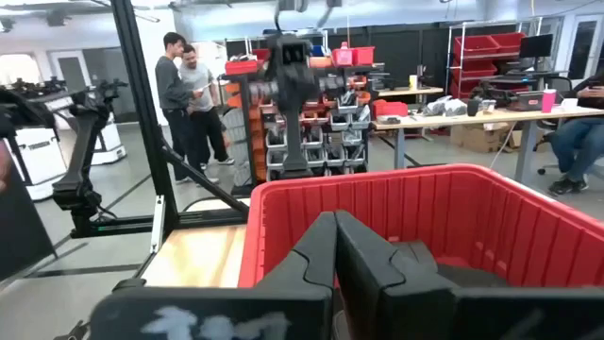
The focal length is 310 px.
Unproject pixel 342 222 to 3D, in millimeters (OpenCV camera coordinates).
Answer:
(12, 16, 93)

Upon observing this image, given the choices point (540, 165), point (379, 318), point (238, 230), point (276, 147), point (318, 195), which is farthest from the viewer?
point (540, 165)

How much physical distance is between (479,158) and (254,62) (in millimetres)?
2851

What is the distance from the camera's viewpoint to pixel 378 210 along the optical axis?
1.981 ft

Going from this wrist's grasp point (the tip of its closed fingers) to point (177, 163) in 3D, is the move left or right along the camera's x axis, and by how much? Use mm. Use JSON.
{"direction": "left", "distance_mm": 335}

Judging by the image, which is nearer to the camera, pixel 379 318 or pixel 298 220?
pixel 379 318

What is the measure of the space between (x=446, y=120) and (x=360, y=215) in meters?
2.072

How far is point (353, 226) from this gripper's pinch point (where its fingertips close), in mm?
20

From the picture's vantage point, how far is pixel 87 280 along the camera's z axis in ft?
6.470

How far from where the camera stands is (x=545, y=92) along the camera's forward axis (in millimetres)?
2355

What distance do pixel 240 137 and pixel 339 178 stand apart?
2.307 metres

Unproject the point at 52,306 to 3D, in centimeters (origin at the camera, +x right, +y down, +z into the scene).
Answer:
(-146.2, 78.6, 175.8)

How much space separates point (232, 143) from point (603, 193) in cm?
331.1

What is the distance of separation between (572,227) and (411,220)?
0.867 feet

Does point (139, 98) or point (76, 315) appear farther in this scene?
point (76, 315)

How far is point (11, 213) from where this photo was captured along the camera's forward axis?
2075 mm

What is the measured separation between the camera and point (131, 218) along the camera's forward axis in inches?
34.55

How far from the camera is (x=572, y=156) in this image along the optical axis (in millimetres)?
2638

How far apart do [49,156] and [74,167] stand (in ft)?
11.389

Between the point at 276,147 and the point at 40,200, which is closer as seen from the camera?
the point at 276,147

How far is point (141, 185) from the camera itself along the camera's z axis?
3.427 metres

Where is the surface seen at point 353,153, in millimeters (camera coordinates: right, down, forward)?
(409, -146, 2472)

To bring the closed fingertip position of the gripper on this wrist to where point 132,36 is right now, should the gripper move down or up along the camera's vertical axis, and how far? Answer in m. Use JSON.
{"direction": "up", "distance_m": 0.331}

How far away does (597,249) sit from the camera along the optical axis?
36.2 centimetres

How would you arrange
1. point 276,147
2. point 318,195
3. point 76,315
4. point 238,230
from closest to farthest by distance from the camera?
point 318,195, point 238,230, point 76,315, point 276,147

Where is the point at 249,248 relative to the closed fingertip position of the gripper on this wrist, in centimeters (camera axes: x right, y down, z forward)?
(-7.5, 7.5, 25.9)

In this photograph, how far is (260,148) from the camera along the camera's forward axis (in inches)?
107.80
